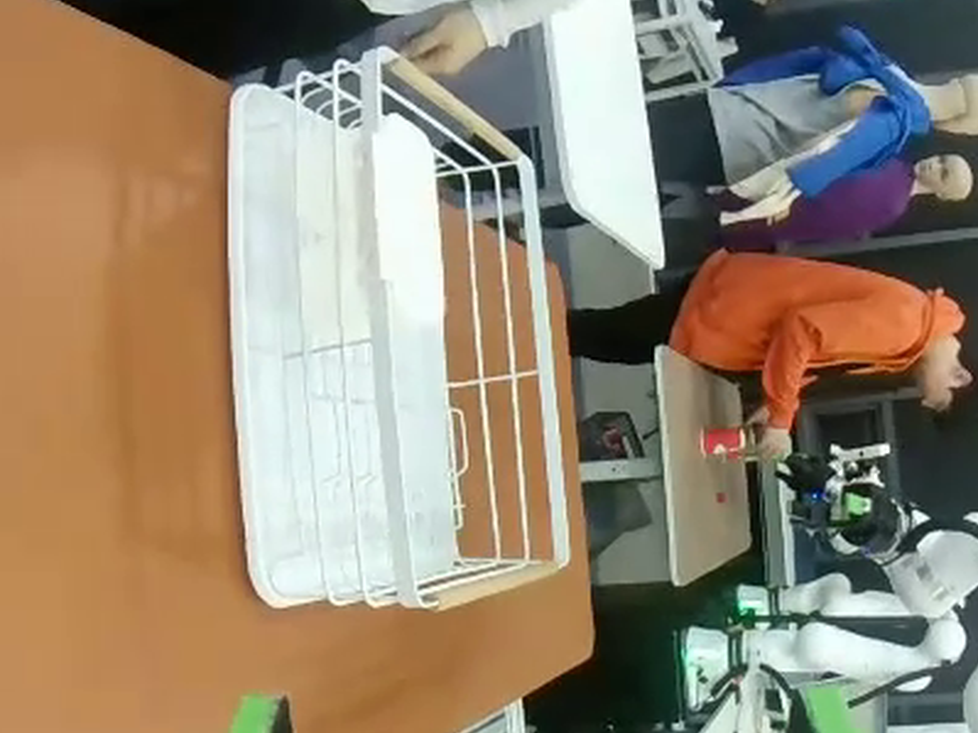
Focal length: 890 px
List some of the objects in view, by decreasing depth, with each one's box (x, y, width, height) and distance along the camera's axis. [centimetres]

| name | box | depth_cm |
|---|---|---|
| red can | [701, 427, 51, 31] | 245.7 |
| white table | [581, 346, 171, 240] | 239.6 |
| white wire dish rack | [228, 49, 341, 559] | 66.1 |

